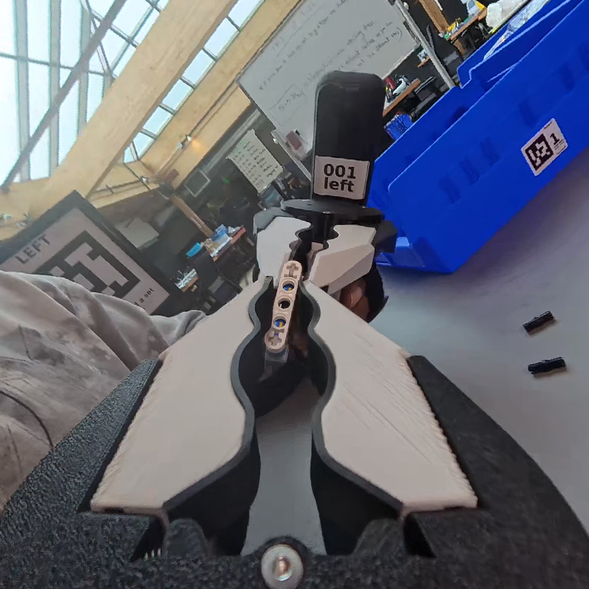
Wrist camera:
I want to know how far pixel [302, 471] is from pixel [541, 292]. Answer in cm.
Approx. 20.7 cm
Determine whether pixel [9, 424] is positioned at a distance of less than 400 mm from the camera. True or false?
True
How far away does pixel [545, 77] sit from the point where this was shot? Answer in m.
Approx. 0.340 m
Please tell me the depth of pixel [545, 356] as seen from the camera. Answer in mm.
Approx. 209 mm
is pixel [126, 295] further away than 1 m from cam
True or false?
False
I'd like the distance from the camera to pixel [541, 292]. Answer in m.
Approx. 0.253 m
